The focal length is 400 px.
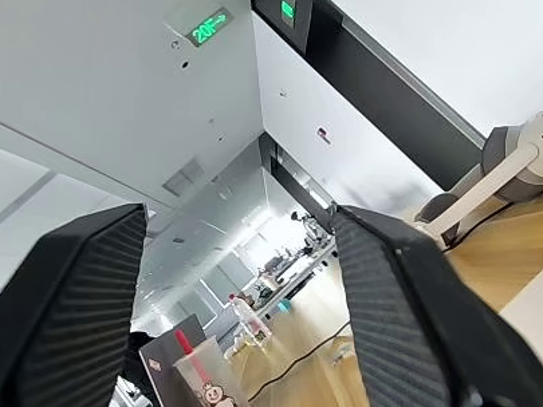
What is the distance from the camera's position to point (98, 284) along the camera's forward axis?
7.4 cm

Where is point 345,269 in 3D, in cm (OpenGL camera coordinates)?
(1.7, -1.5, -9.4)

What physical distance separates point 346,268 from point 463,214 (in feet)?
2.073

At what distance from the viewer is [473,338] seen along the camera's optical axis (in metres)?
0.057

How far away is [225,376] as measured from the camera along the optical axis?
68.4 cm

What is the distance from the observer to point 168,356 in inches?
26.25

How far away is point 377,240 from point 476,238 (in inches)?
26.49

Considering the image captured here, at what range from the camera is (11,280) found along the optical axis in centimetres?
6.5

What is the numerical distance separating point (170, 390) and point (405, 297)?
2.153 feet

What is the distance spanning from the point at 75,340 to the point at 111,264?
17 mm

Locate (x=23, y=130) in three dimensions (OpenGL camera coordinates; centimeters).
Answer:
(-144.5, 42.6, -228.4)

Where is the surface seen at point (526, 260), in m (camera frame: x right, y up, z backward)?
(0.292, -0.065, -0.486)

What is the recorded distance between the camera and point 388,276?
7.0 centimetres

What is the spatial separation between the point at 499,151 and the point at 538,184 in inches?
2.67

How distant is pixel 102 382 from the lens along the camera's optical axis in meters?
0.075

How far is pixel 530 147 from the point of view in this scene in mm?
587

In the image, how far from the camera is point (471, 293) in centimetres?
6.4
